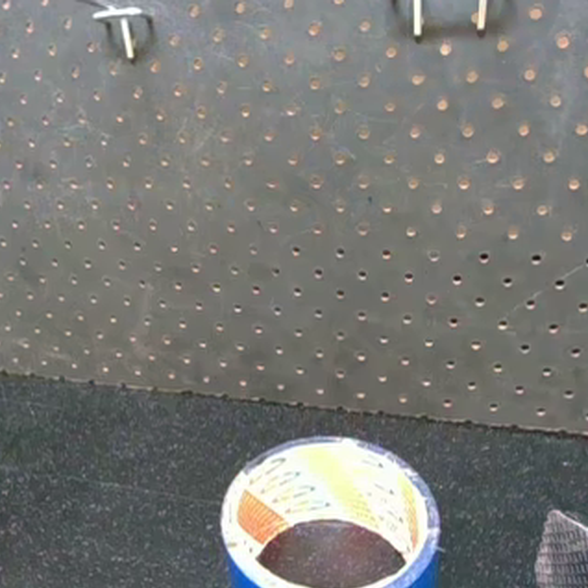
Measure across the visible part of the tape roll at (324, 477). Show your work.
Real size ≈ 8.0 cm
Edge pixels: (225, 548), (434, 552)
Size in the image = √((434 - 225)² + (552 - 548)²) = 209 px
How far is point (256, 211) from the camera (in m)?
0.354
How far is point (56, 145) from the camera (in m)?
0.375
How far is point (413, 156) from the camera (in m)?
0.315
